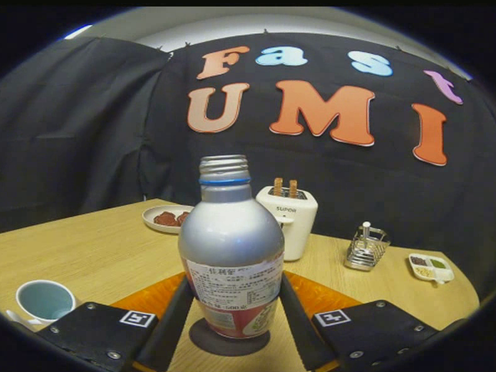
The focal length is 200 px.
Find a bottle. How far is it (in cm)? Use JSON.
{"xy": [232, 235], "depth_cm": 10.0}
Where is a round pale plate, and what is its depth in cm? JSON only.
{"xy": [174, 208], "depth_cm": 69.4}
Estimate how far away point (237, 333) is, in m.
0.127
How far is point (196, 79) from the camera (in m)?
0.784
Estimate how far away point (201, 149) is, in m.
0.861
